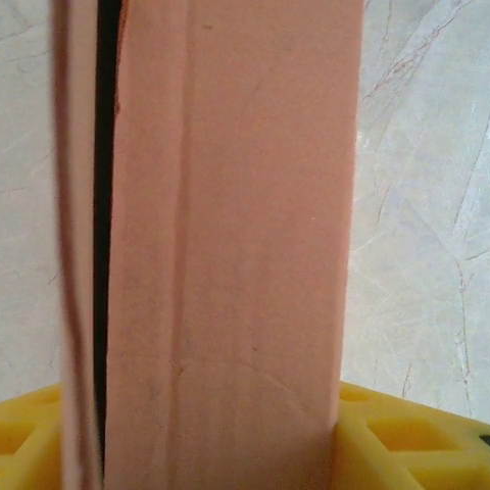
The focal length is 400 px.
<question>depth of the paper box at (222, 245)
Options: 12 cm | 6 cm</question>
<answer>6 cm</answer>
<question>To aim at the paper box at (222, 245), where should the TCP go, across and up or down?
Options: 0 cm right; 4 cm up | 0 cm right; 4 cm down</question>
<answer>0 cm right; 4 cm up</answer>
